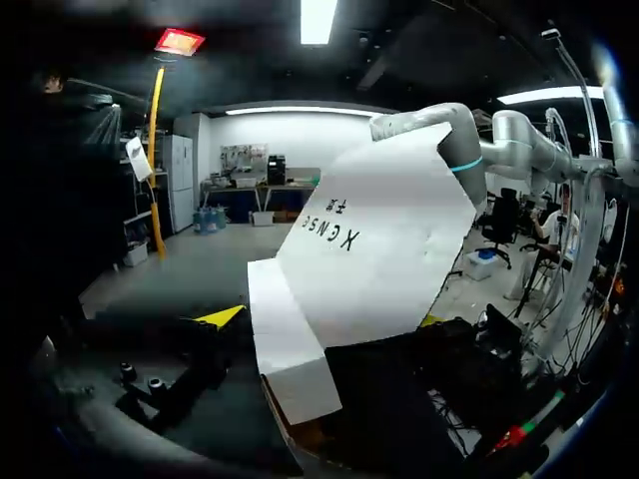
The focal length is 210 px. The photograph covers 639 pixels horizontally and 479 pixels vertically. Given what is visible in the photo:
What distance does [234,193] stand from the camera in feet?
13.82

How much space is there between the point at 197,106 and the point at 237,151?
1.62 meters

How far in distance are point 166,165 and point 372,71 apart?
13.514 feet

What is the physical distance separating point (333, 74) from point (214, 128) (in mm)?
3099

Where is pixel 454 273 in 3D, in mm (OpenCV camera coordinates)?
(1572, 468, 2095)

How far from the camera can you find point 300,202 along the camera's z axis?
449.7 centimetres

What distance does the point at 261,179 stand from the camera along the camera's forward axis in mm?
4433

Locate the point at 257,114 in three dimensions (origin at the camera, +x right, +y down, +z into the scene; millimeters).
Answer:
(-1525, -2862, 4283)

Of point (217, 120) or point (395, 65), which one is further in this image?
point (217, 120)

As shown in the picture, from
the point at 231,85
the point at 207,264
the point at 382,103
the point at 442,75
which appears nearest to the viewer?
the point at 207,264

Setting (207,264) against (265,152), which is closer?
(207,264)

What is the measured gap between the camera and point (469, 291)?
5.634 feet

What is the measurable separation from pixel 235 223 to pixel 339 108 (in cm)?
345.2

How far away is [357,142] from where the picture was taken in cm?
458.4

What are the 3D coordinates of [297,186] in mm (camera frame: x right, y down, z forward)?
(-491, -982, 4207)

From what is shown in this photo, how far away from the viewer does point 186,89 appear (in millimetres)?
3006

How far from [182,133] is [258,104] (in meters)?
1.90

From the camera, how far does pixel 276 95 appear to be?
3901mm

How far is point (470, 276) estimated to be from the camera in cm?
198.7

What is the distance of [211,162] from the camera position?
443.9 centimetres

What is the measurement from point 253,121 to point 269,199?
2.00 m

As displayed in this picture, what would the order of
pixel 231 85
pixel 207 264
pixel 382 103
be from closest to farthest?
1. pixel 207 264
2. pixel 231 85
3. pixel 382 103

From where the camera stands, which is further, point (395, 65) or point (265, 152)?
point (265, 152)
